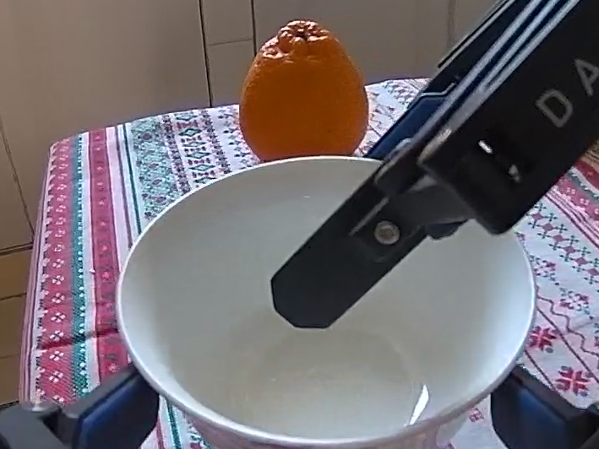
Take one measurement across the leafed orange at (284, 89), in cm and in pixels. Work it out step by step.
Actual size ≈ 7.4 cm
Edge pixels: (242, 93), (363, 84)
Size in the image = sqrt((363 - 242)^2 + (93 - 84)^2) = 121 px
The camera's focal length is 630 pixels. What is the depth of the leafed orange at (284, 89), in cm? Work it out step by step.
Distance = focal length * actual size / size in the image = 630 * 7.4 / 121 = 38.5 cm
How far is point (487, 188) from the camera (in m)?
0.098
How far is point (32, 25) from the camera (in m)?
0.900
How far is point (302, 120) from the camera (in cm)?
36.7
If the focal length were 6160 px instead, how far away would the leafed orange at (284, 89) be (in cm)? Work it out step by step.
Distance = focal length * actual size / size in the image = 6160 * 7.4 / 121 = 376.7 cm
